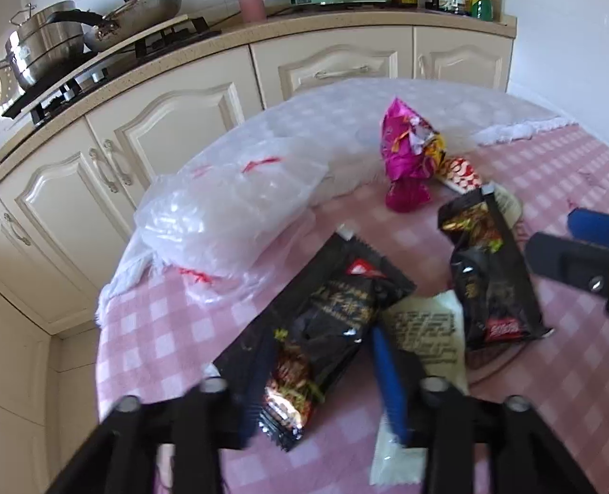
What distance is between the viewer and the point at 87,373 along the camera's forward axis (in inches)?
33.92

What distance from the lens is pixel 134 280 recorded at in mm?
166

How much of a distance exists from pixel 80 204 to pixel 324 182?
76.3 centimetres

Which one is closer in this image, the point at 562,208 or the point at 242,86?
the point at 562,208

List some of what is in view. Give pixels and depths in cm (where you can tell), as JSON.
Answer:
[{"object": "pale sachet", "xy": [418, 329], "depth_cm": 11.4}, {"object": "magenta snack bag", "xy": [404, 154], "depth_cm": 16.7}, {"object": "clear plastic bag", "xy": [234, 211]}]

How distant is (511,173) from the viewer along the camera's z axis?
0.182 meters

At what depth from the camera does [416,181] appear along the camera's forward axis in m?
0.167

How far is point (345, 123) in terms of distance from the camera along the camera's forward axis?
253 mm

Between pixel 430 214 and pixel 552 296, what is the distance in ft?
0.294

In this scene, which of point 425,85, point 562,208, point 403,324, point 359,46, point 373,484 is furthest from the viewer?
point 359,46

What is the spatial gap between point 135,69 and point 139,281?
1.828 ft

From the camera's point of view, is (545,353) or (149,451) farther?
(545,353)

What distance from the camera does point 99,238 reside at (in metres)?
0.716

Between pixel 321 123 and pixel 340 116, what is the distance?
0.023 metres

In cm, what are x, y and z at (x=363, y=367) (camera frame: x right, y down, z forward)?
(2.5, 5.1, 11.4)

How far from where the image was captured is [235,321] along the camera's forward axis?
139 millimetres

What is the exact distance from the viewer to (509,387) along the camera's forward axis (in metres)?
0.092

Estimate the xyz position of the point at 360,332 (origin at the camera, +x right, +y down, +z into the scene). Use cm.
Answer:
(2.0, 3.1, 10.2)
